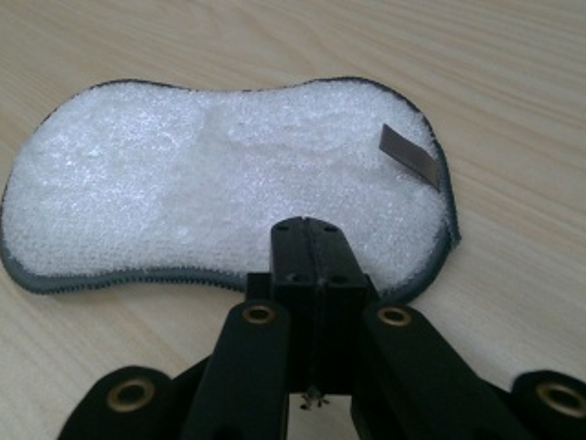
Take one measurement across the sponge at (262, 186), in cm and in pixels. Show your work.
Physical span ≈ 17.0 cm
Opposite edges: (9, 181), (448, 190)
Apparent span = √((448 - 9)² + (190 - 181)²) = 439 px
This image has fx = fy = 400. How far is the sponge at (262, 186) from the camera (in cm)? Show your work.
Depth = focal length × physical span / apparent span = 400 × 17.0 / 439 = 15.5 cm
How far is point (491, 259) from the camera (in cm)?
13.7
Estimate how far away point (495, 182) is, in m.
0.151
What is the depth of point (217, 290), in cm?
14.2
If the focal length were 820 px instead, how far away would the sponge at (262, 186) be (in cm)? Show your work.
Depth = focal length × physical span / apparent span = 820 × 17.0 / 439 = 31.8 cm
